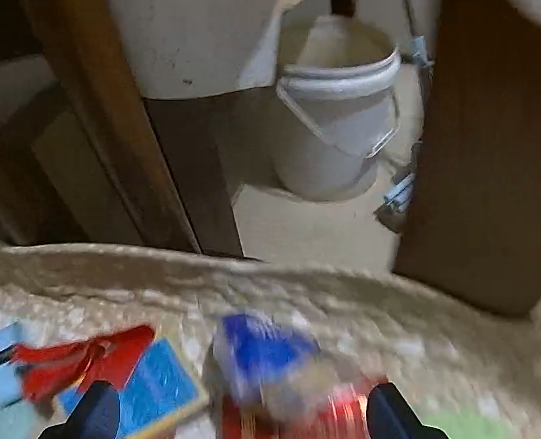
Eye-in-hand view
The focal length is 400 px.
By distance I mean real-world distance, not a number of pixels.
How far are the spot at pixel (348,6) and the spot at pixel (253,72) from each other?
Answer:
roughly 75.1 centimeters
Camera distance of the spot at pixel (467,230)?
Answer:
roughly 17.2 centimeters
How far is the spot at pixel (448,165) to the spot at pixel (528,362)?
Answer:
roughly 14.9 centimeters
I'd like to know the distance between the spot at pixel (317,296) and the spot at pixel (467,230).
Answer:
roughly 9.4 centimeters
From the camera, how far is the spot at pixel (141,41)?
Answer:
roughly 15.4 centimeters
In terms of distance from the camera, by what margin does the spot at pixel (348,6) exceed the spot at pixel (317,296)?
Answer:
roughly 58.1 centimeters
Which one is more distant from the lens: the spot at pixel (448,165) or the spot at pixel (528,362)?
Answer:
the spot at pixel (528,362)
